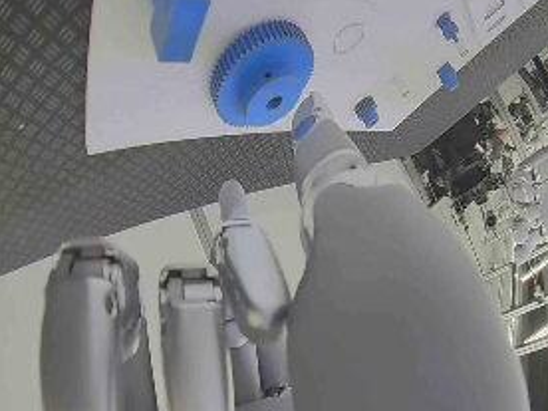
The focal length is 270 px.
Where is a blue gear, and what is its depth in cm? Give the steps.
Location: (259, 78)
Edges: (222, 116), (303, 34)
Size in pixels = sqrt((303 - 222)^2 + (116 - 34)^2) = 115 px
True size: about 5.6 cm
Distance from the camera = focal length * true size / size in pixels = 270 * 5.6 / 115 = 13.1 cm
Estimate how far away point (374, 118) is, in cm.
25.4
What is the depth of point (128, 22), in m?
0.076
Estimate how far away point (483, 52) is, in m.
0.301
